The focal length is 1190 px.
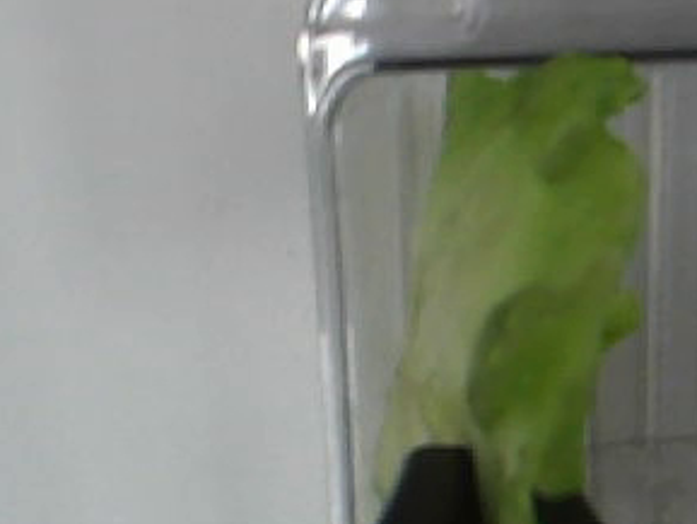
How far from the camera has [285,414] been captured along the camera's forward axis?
207 millimetres

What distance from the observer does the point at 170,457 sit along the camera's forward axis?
0.211 meters

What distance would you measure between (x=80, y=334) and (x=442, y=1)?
82mm

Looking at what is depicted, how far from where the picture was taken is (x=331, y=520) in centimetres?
21.2

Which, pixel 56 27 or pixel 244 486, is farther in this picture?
pixel 244 486

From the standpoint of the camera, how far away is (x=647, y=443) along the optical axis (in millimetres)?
202

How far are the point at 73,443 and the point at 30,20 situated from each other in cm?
7.2

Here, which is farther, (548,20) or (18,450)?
(18,450)

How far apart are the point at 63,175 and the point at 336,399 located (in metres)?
0.058

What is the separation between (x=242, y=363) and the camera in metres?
0.204

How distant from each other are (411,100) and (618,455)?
7.1 centimetres

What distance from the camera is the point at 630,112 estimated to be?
0.184m

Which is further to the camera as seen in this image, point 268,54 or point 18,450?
point 18,450

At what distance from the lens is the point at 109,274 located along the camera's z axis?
0.660 ft

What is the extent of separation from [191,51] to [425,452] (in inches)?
3.70

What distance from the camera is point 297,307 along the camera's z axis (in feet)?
0.657

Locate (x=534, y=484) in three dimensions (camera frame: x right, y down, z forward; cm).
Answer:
(1.6, 2.0, 10.4)

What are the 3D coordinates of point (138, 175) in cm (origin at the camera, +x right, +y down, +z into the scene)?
(-3.3, -1.4, 19.5)

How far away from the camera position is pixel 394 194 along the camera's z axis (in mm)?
192

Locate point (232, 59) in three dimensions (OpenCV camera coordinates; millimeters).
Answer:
(-18, -32, 188)
